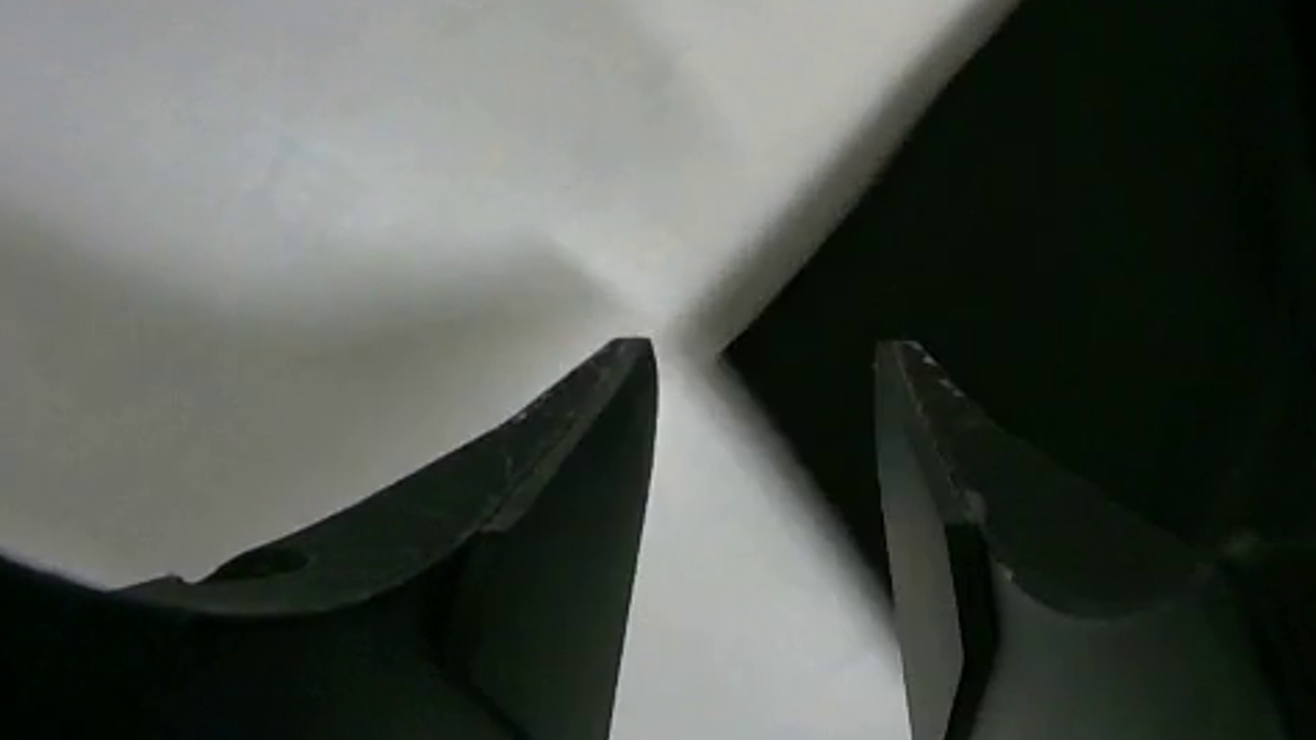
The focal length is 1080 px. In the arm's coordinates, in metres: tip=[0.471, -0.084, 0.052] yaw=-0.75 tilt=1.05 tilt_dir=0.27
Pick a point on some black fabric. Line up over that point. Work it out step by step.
Black fabric: at (1176, 228)
Going straight down, the gripper lands at: (619, 340)
Offset right in the image ~ 0.162 m
Offset up in the image ~ 0.014 m
Image right, in the arm's axes = (cos(yaw), sin(yaw)) = (cos(-0.75), sin(-0.75)) = (0.732, -0.682)
Image up, in the arm's axes = (-sin(yaw), cos(yaw)) = (0.682, 0.732)
Move = offset right * image right + offset up * image up = 0.162 * (0.732, -0.682) + 0.014 * (0.682, 0.732) = (0.128, -0.100) m
New position = tip + move = (0.471, -0.084) + (0.128, -0.100) = (0.599, -0.184) m
Length of the move = sqrt(0.128**2 + (-0.100)**2) = 0.162 m
Lined up before moving (within 0.02 m)? 0.162 >= 0.02, so no
